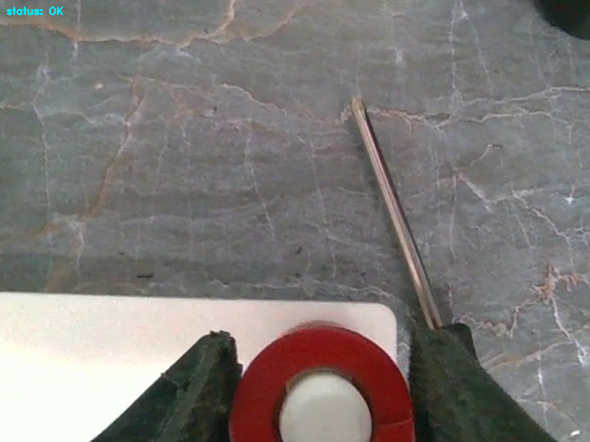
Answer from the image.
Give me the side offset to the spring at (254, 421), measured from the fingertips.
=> left 0.4 inches
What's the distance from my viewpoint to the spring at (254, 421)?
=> 3.0 inches
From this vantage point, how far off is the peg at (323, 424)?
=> 2.9 inches
